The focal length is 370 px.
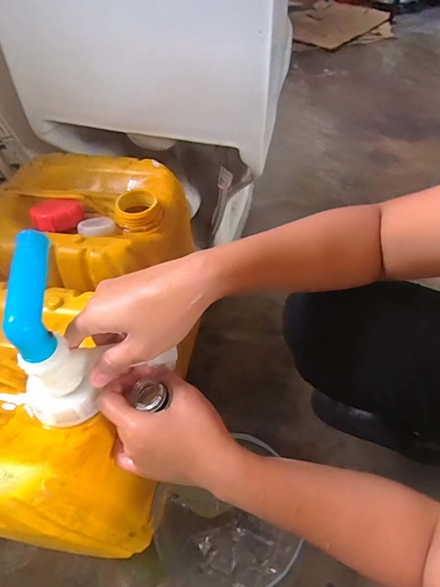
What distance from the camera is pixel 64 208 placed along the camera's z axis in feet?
1.55

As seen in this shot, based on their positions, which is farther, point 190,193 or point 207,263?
point 190,193

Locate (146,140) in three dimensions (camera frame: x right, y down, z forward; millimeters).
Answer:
(-113, -234, 572)

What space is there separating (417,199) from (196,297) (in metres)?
0.20

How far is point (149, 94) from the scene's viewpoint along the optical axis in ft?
1.65

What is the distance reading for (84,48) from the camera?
1.561 feet

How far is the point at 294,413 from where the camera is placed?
71.4cm

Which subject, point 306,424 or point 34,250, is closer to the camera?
point 34,250

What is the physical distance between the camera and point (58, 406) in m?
0.31

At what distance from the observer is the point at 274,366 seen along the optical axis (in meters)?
0.78

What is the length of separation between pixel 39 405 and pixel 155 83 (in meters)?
0.42

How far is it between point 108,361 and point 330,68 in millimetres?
1942

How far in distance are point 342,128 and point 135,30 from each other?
114.6 centimetres

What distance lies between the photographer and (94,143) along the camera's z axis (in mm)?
702

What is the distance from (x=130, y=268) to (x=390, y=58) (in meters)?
2.10

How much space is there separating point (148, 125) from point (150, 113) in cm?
1.8

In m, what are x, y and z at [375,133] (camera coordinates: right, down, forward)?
(0.579, -0.596, 1.393)

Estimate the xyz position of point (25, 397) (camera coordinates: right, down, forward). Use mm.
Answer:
(-160, 86, 307)

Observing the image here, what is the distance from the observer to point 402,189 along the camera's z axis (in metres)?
1.13

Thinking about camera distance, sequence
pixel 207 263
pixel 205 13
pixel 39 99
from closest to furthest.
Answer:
pixel 207 263, pixel 205 13, pixel 39 99

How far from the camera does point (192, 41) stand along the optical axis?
436 mm

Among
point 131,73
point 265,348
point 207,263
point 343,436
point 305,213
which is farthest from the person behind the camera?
point 305,213

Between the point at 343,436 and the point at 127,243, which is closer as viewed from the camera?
the point at 127,243
